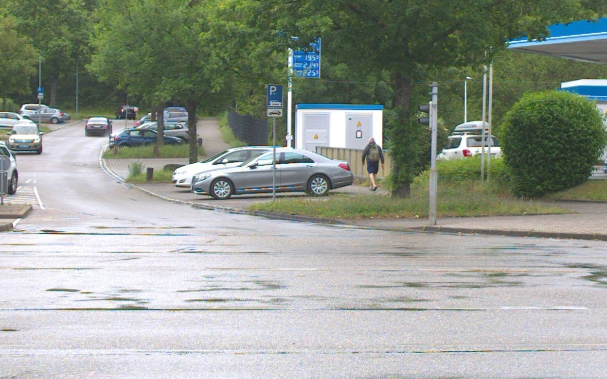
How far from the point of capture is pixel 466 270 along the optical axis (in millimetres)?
23246

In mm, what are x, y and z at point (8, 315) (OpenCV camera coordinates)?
(-2867, 1215, 16226)

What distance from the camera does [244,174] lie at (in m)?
51.7

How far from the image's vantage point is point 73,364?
12.3 metres

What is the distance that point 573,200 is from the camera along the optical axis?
44303 millimetres

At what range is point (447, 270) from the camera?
22.7m

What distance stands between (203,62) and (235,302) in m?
46.4

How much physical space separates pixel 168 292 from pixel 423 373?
7.31 metres

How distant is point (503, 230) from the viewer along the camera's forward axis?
34.0 m

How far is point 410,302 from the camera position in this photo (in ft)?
58.8

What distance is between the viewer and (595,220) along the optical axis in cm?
3689

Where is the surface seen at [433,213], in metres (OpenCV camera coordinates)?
(3.07, 0.56, 39.31)

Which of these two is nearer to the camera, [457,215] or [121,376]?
[121,376]

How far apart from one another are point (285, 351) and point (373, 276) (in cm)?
833

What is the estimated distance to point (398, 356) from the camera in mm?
13165

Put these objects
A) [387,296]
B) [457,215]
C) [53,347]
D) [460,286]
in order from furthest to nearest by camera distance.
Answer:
[457,215]
[460,286]
[387,296]
[53,347]

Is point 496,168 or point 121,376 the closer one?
point 121,376

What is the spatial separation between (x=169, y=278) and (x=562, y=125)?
25.1 m

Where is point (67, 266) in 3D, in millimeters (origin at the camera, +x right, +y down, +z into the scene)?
(-3275, 1052, 23104)

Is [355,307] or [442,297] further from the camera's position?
[442,297]

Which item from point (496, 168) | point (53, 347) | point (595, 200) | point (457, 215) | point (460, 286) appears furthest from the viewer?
point (496, 168)

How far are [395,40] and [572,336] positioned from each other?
26.7 metres

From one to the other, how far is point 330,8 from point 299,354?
26.3m
